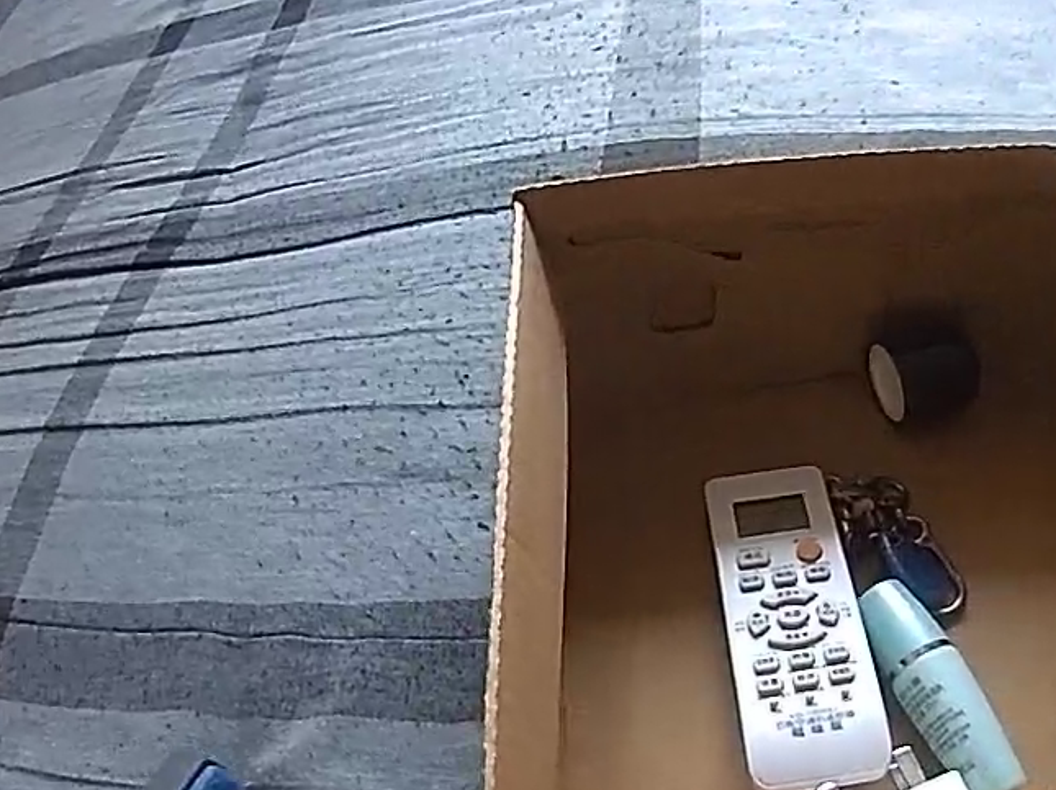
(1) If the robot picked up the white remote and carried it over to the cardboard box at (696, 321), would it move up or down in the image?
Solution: up
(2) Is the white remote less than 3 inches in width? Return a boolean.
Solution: true
